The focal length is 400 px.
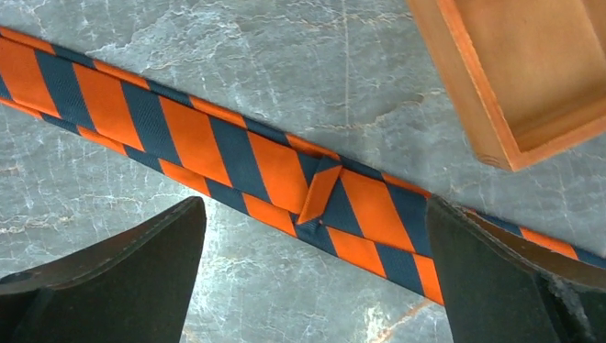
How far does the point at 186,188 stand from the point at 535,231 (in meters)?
0.213

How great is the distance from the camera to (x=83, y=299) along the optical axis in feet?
0.245

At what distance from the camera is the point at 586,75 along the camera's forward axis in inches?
8.42

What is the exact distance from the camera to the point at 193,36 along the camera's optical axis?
0.236 metres

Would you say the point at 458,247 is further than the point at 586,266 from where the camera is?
Yes

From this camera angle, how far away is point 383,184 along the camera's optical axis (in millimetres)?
229

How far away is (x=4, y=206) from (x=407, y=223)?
25.5cm

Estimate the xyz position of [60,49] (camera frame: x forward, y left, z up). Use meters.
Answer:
(0.242, 0.146, 0.074)

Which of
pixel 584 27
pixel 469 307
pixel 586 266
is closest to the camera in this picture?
pixel 586 266

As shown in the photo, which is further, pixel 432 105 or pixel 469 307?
pixel 432 105

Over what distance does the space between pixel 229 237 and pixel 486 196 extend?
0.518 ft

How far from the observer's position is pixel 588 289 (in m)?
0.062

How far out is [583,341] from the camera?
2.39 inches

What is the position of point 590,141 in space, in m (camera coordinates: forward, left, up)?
(0.222, -0.167, 0.017)

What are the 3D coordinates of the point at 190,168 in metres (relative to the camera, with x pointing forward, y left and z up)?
(0.235, 0.065, 0.002)

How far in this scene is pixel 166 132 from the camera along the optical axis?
233 mm

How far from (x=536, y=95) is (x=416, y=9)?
85 mm

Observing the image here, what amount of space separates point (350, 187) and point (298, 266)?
0.061 m

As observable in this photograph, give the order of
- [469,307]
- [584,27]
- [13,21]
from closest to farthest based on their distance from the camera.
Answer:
[469,307] → [584,27] → [13,21]

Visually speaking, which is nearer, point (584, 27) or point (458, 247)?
point (458, 247)

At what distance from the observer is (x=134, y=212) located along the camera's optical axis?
0.254 m

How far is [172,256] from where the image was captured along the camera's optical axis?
11.6cm
